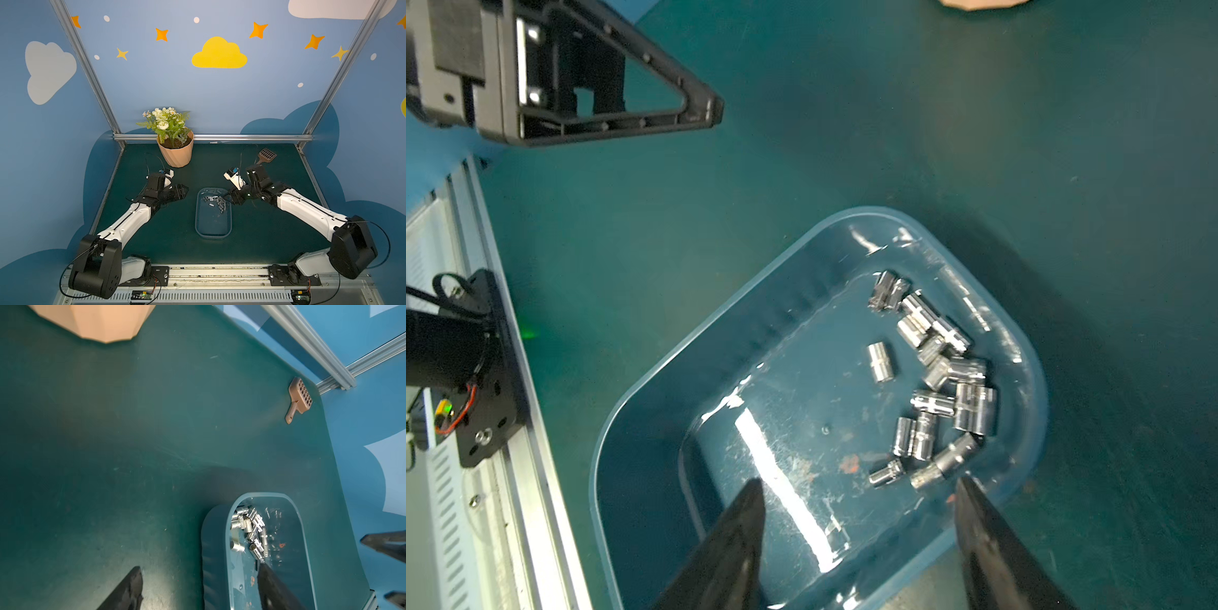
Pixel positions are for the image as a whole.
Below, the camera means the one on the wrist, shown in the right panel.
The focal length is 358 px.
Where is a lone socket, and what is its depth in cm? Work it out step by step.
Pixel: (881, 362)
Edge pixels: (875, 343), (885, 381)
Size in pixels = sqrt((885 - 875)**2 + (381 - 343)**2) = 39 px
Actual size ~ 2.5 cm
Distance from the camera = focal length * actual size / size in pixels = 358 * 2.5 / 39 = 22.9 cm
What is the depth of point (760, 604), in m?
0.224
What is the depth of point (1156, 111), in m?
0.253
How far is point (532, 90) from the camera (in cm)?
14.0
